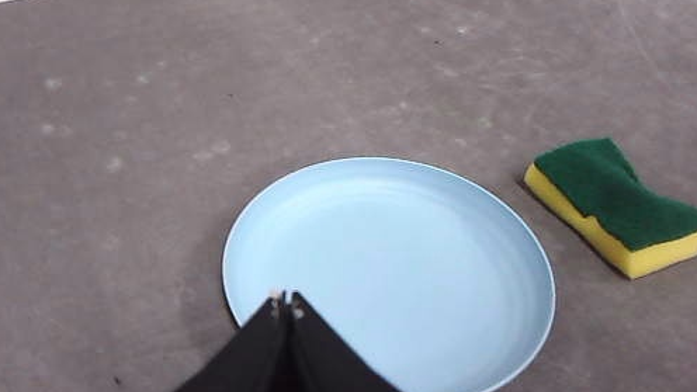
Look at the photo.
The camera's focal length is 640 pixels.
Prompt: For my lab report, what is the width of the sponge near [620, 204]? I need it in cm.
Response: 5.9

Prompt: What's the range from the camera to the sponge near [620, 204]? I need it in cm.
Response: 43.4

